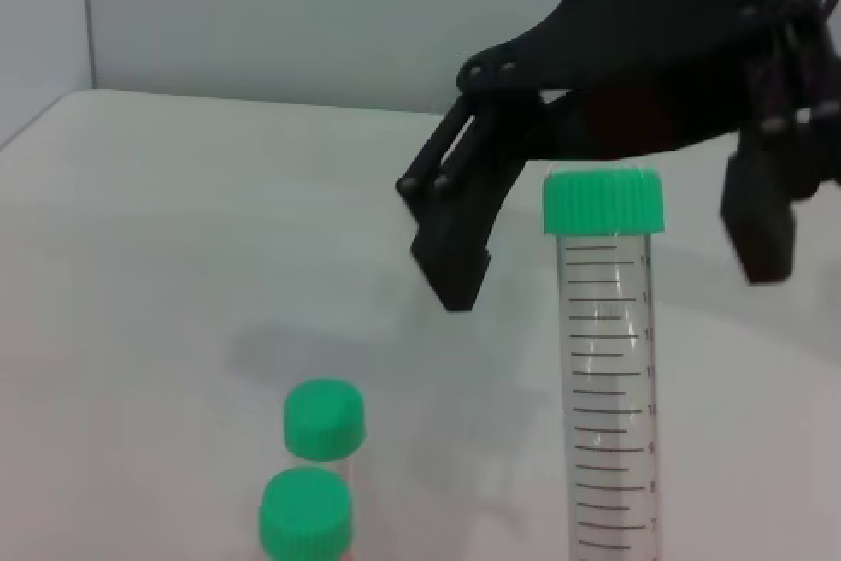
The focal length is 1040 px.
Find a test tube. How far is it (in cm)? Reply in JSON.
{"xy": [308, 500], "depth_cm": 23.0}
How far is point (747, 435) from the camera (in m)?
0.44
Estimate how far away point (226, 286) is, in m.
0.53
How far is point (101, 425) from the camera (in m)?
0.43
